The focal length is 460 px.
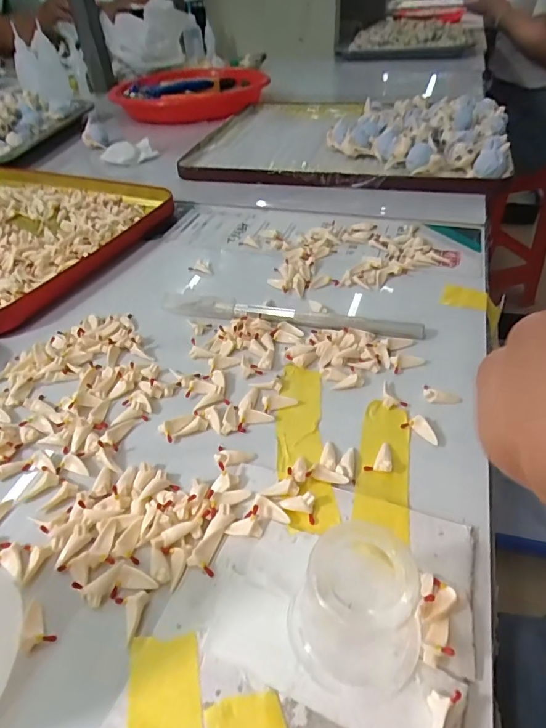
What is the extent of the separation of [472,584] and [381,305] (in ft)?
0.528

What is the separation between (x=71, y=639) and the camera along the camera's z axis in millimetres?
143

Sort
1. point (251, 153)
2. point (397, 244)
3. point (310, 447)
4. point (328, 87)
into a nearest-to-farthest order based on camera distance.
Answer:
point (310, 447)
point (397, 244)
point (251, 153)
point (328, 87)

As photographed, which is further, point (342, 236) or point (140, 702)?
point (342, 236)

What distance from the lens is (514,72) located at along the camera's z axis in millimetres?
1430

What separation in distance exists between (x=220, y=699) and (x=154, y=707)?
0.018m

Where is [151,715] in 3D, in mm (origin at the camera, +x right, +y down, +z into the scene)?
(-33, 96, 124)

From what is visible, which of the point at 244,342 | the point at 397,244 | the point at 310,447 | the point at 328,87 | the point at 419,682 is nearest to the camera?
the point at 419,682

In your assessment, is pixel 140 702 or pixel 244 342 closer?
pixel 140 702

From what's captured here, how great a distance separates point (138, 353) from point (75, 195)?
0.246 metres

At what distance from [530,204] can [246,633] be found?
213.1 centimetres

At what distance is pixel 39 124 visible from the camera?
21.44 inches

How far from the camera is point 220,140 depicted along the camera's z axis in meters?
0.499

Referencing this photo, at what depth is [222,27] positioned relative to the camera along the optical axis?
1040 mm

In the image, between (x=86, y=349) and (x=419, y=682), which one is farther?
(x=86, y=349)

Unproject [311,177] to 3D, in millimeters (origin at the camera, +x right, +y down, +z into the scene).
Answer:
(34, -164, 402)

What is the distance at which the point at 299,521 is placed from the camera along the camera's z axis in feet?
0.540

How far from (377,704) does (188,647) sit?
0.056 meters

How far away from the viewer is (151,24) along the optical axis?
0.731 meters

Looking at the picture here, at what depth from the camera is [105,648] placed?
0.140 m

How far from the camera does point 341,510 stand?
6.59 inches

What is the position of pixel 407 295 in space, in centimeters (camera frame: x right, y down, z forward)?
(8.1, -4.1, 27.4)

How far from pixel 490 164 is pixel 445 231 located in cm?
9.0
